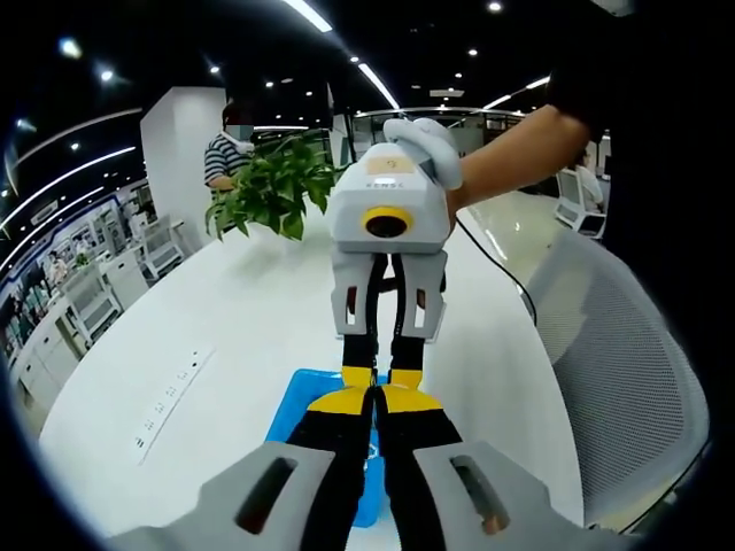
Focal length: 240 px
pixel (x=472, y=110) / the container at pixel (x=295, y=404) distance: 647.5 centimeters
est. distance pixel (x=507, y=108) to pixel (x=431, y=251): 662.5 centimeters
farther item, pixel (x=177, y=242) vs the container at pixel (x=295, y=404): pixel (x=177, y=242)
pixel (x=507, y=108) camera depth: 420.3 centimeters
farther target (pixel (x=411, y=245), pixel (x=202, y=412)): pixel (x=202, y=412)
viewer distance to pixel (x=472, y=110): 450.6 centimeters
